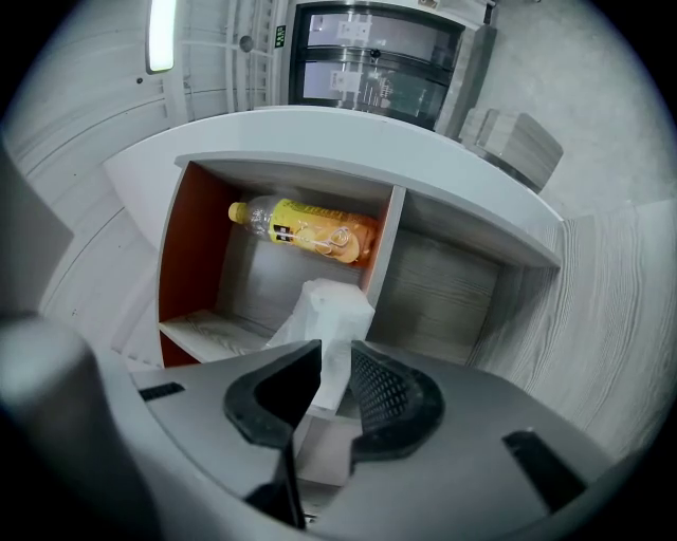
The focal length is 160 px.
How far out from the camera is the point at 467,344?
25.0cm

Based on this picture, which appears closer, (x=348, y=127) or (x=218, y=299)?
(x=348, y=127)

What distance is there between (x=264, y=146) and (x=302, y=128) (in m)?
0.083

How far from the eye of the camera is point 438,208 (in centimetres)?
13.9

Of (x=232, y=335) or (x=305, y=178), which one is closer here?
(x=305, y=178)

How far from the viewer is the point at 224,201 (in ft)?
0.787

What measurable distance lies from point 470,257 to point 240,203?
1.297 feet

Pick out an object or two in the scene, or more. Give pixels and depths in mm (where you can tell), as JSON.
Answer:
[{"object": "bottle", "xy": [308, 230], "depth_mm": 179}, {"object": "pack", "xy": [336, 310]}]

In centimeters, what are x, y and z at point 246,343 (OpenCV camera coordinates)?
(-14.3, 12.1, 21.4)

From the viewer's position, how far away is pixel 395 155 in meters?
0.213

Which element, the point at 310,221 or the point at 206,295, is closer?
the point at 310,221

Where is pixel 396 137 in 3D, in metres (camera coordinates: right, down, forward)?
(0.091, -0.203, 0.205)

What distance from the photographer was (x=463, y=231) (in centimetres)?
17.0

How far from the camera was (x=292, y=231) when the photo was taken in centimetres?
18.2

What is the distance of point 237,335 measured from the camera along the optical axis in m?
0.224

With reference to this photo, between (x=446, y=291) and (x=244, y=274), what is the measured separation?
377 millimetres

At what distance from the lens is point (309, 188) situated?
191 millimetres

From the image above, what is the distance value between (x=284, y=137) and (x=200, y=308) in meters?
0.347
